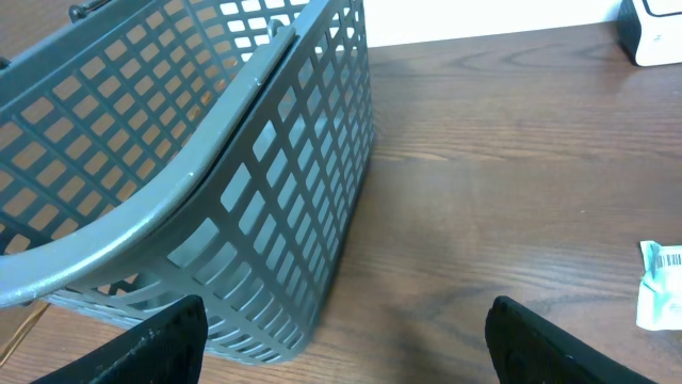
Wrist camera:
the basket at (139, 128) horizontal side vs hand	Left
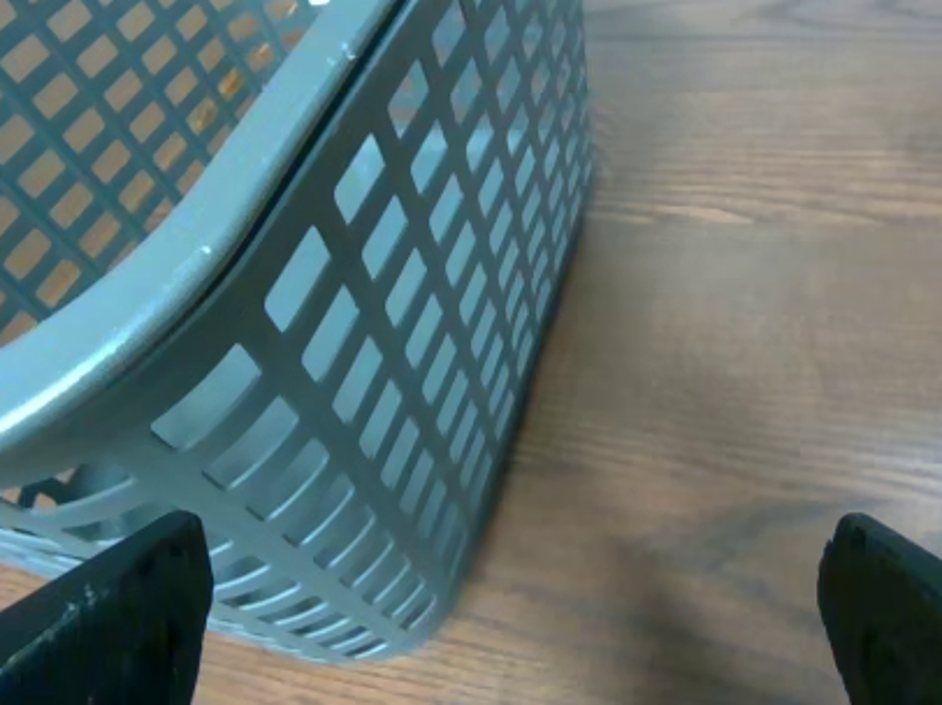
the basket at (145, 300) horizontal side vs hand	Left
